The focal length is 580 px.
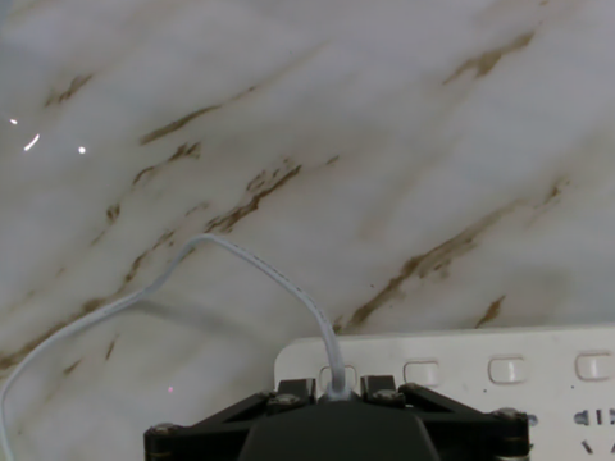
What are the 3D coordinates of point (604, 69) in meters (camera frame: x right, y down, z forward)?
(0.165, -0.089, 0.315)

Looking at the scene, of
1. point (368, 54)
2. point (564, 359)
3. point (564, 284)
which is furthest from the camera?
point (368, 54)

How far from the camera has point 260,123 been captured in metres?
0.34

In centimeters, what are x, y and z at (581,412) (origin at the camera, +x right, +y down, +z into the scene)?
(11.8, 7.9, 24.2)

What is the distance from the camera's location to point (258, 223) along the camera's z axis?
1.085 ft

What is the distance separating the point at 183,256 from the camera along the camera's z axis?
0.33 meters

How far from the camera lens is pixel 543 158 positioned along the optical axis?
1.035 ft

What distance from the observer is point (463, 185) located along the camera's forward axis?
0.32m

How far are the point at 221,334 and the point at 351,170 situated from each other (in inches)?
4.65

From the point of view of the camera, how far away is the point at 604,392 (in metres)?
0.24

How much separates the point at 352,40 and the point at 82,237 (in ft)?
0.63

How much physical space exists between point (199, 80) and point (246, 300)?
0.426ft

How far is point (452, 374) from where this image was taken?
0.835 ft

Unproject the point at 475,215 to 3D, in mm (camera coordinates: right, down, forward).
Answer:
(94, -8, 317)

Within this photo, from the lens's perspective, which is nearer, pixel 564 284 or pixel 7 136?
pixel 564 284

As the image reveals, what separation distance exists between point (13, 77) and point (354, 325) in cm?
24.7

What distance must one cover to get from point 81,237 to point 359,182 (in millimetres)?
162

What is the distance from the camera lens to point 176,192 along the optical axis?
0.34m

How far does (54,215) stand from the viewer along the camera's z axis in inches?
13.55

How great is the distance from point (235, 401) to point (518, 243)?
18.0 centimetres

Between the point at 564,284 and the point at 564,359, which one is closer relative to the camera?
the point at 564,359

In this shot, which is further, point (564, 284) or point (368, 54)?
point (368, 54)

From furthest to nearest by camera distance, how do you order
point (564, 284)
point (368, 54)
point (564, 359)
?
point (368, 54), point (564, 284), point (564, 359)
